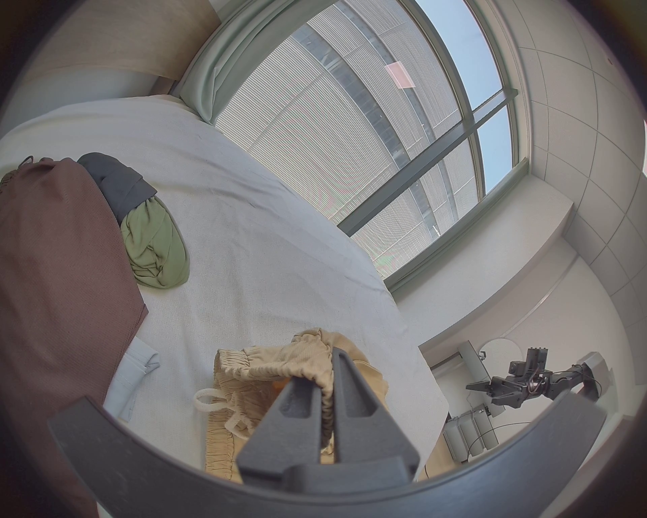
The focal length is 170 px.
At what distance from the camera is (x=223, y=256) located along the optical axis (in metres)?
0.31

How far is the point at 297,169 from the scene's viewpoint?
1.14 meters

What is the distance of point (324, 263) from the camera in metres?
0.68

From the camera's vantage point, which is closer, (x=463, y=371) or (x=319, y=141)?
(x=319, y=141)

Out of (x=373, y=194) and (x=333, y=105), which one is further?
(x=373, y=194)

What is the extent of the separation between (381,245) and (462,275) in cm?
101.5

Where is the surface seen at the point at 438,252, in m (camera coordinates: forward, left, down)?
(1.828, -1.350, -0.085)

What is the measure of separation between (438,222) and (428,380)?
1.67 m

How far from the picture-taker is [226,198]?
433 mm

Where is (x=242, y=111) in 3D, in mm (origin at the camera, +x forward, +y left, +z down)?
(771, 472, -861)

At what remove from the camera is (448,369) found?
1.78 m

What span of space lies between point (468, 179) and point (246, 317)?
7.659 feet

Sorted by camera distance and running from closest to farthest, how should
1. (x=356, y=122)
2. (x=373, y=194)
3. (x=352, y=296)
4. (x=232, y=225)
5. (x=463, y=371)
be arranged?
(x=232, y=225) < (x=352, y=296) < (x=356, y=122) < (x=373, y=194) < (x=463, y=371)

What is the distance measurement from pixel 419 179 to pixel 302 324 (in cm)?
157.9

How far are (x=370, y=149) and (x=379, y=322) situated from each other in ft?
3.96

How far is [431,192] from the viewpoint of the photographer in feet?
4.81

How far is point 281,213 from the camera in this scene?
0.68 meters

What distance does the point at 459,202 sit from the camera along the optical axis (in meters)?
1.64

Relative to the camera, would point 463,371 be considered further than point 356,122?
Yes

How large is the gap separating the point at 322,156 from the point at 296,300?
43.14 inches

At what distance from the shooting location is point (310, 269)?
1.847 feet

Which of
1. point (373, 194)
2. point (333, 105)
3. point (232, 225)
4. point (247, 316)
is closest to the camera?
point (247, 316)

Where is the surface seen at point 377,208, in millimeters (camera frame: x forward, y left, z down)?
(1416, -460, -427)
